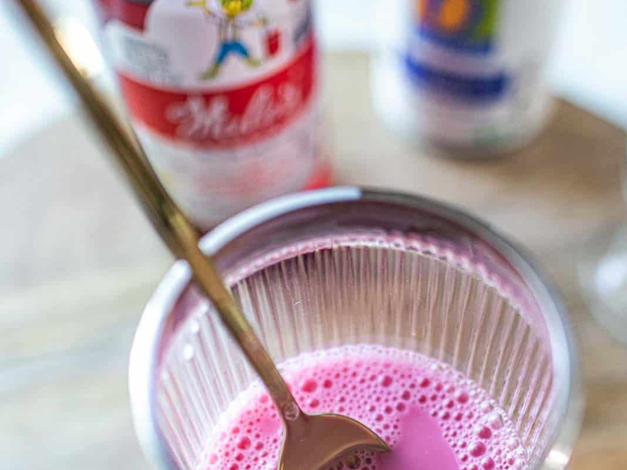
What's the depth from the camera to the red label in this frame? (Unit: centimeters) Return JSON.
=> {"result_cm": 38.2}
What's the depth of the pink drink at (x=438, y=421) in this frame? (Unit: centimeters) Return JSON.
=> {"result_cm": 35.0}
